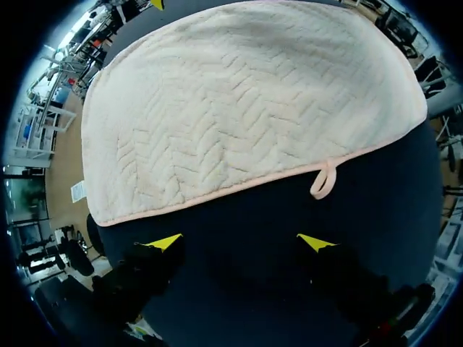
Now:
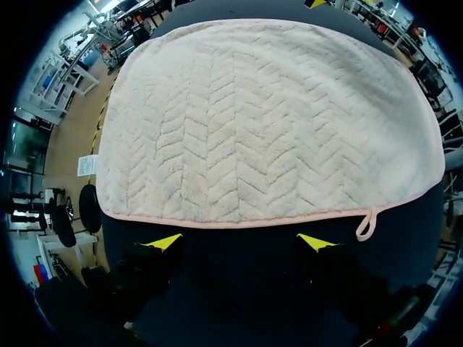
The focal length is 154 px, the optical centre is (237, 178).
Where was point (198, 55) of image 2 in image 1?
[136, 72]
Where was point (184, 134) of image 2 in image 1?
[135, 143]
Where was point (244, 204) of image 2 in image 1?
[184, 186]
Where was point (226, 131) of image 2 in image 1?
[161, 130]
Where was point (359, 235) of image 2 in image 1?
[317, 192]
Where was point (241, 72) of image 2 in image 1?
[168, 75]
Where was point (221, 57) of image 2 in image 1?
[152, 68]
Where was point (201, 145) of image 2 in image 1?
[146, 148]
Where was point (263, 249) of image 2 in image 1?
[211, 223]
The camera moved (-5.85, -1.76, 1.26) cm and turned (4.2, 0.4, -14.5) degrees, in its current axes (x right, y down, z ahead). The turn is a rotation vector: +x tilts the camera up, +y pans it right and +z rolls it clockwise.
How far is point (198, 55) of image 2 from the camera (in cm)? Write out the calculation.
Same point in image 1: (136, 72)
Lens distortion: too large to triangulate
Depth by eye ≈ 15.1 cm
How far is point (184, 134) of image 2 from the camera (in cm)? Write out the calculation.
Same point in image 1: (135, 143)
Lens distortion: too large to triangulate
Depth by eye ≈ 13.9 cm
